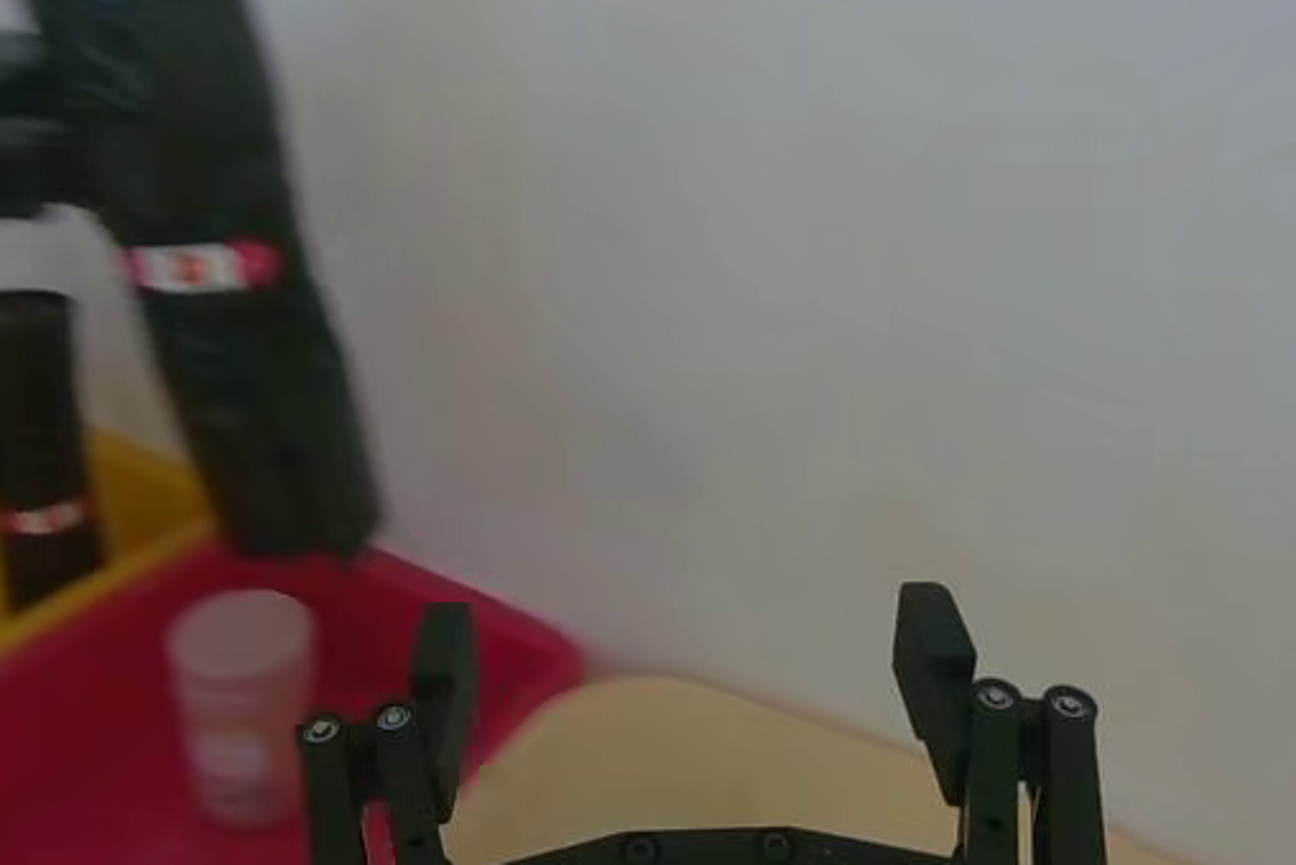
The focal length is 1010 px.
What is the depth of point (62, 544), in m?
0.438
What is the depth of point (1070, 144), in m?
0.259
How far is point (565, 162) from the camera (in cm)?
33.8
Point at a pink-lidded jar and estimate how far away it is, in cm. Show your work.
Location: (243, 646)
Endpoints: (241, 590), (241, 825)
Size in pixels = 825 - 590 = 235 px
True size: about 8.7 cm
Depth = focal length * true size / size in pixels = 1010 * 8.7 / 235 = 37.4 cm
